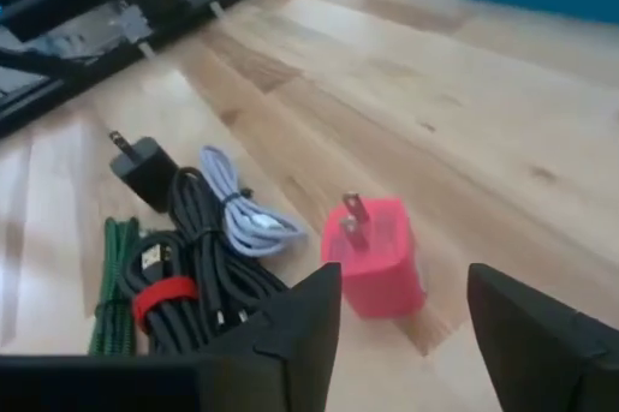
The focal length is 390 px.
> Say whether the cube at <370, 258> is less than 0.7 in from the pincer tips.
no
